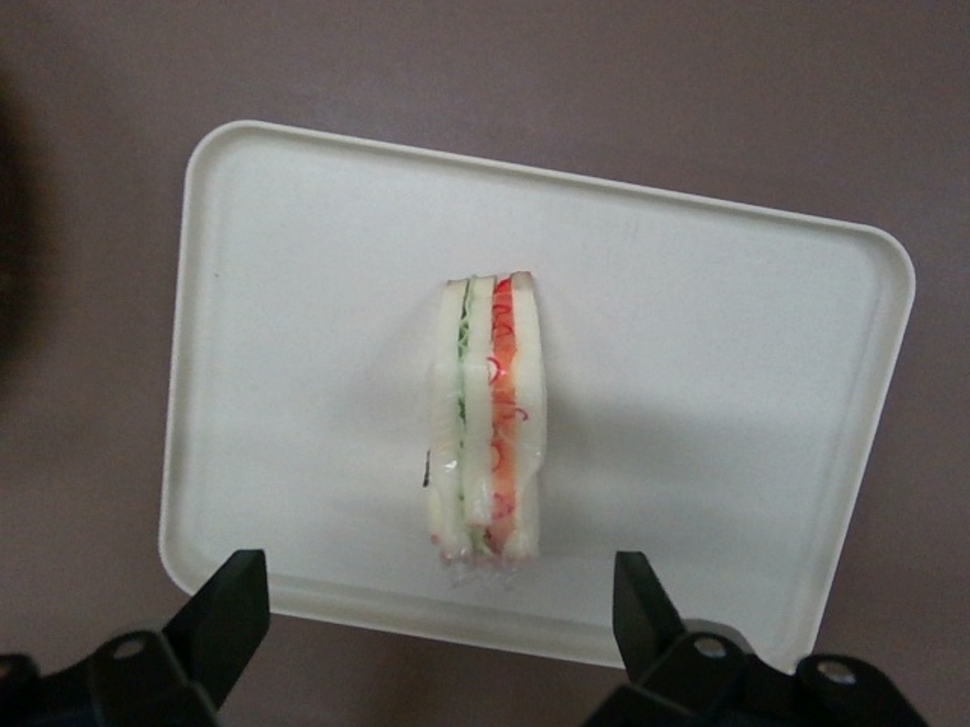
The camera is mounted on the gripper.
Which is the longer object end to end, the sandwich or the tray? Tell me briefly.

Looks like the tray.

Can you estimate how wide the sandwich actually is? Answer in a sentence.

It measures about 5.3 cm.

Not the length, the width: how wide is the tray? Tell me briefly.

26.8 cm or so.

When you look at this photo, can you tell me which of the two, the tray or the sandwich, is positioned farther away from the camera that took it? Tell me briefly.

the tray

